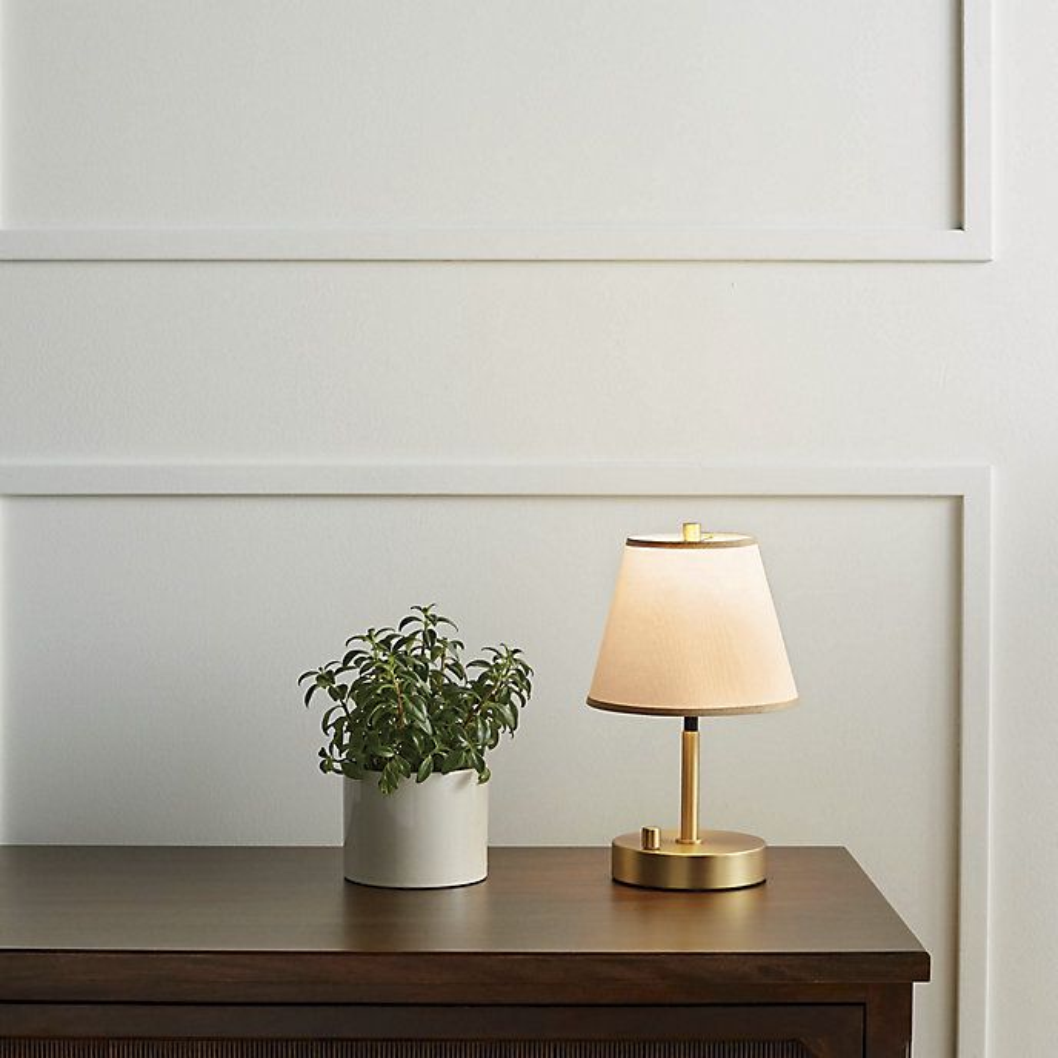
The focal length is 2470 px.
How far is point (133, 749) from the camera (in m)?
2.26
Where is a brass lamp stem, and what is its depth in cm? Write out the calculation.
Position in the image: (689, 781)
Endpoints: (688, 843), (689, 717)
Span in the image = sqrt((689 - 688)^2 + (843 - 717)^2) = 126 px
True span: about 10.5 cm
Depth = focal length * true span / span in the image = 2470 * 10.5 / 126 = 205.8 cm
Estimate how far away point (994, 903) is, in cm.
224.7
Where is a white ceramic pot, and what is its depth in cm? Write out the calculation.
Position in the image: (417, 832)
Endpoints: (345, 840), (488, 826)
Span in the image = sqrt((488 - 345)^2 + (840 - 826)^2) = 144 px
True span: about 11.7 cm
Depth = focal length * true span / span in the image = 2470 * 11.7 / 144 = 200.7 cm
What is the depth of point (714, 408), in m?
2.26
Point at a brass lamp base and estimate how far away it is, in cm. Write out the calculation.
Position in the image: (688, 860)
Endpoints: (611, 858), (765, 861)
Span in the image = sqrt((765 - 611)^2 + (861 - 858)^2) = 154 px
True span: about 12.6 cm
Depth = focal length * true span / span in the image = 2470 * 12.6 / 154 = 202.1 cm
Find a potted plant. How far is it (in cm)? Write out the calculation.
Position in the image: (415, 748)
Endpoints: (409, 886), (425, 606)
Span in the image = sqrt((425 - 409)^2 + (886 - 606)^2) = 280 px
True span: about 23.0 cm
Depth = focal length * true span / span in the image = 2470 * 23.0 / 280 = 202.9 cm
